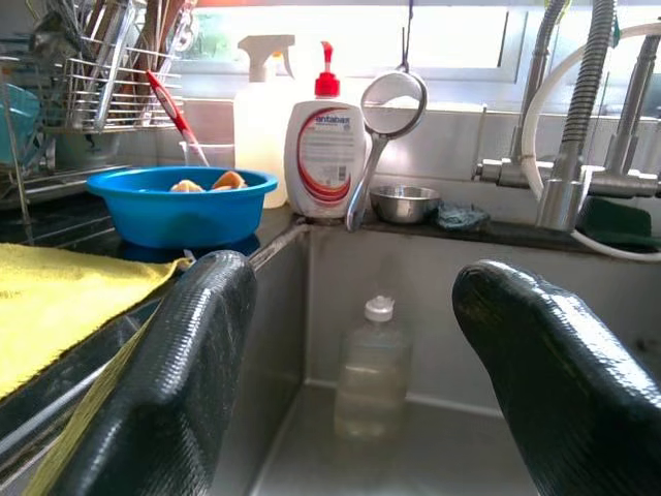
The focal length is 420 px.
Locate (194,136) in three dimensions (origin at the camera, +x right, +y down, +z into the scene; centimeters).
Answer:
(-17.3, -13.5, 51.0)

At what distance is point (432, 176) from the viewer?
50.0cm

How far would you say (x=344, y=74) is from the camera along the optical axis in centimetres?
49.8

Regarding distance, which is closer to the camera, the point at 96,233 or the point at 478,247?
the point at 96,233

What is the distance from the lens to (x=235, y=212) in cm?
34.7

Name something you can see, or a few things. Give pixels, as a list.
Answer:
- clear plastic bottle (371, 369)

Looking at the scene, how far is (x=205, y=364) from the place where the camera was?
0.064 m

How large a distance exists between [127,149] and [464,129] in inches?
17.47

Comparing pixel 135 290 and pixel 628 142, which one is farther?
pixel 628 142

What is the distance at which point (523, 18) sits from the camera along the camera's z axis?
1.674 ft

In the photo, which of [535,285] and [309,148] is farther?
[309,148]

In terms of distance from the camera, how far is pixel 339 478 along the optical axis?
417mm

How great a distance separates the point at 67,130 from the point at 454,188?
41.1cm

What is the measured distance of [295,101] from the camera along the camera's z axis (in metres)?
0.468

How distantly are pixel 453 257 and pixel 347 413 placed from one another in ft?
0.692

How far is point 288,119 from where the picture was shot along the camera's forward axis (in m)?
0.469

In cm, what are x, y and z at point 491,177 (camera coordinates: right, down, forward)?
(16.8, -7.3, 44.1)

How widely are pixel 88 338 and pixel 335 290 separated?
0.322m
